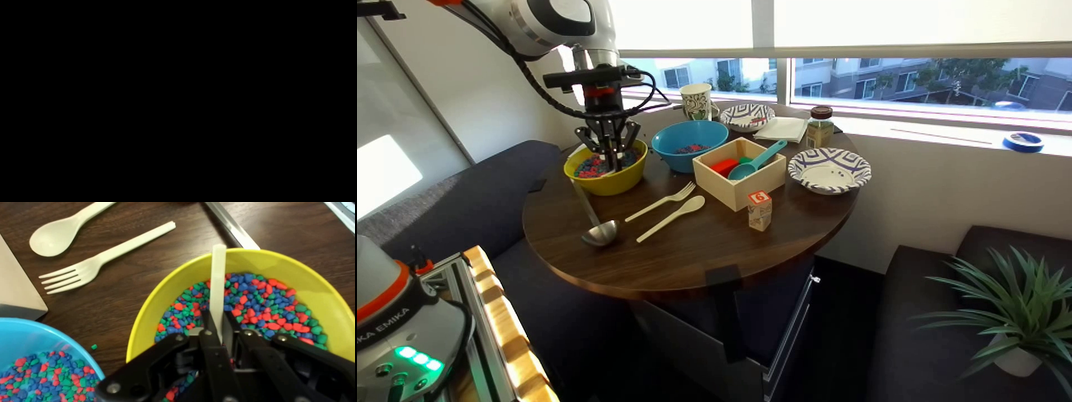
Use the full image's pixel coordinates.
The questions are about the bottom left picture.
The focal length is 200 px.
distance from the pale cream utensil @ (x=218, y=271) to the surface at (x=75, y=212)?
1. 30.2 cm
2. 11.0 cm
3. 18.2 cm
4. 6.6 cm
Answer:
3
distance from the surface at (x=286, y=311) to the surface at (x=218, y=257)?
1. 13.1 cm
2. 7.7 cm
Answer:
2
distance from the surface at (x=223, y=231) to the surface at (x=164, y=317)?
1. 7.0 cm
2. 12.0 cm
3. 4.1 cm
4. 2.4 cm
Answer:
2
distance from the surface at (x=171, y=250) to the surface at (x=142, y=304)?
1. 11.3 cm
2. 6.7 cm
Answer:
2
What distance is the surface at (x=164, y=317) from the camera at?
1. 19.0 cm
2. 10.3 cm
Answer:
1
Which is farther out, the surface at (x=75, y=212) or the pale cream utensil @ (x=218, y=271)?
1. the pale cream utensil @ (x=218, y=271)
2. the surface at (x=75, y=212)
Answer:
2
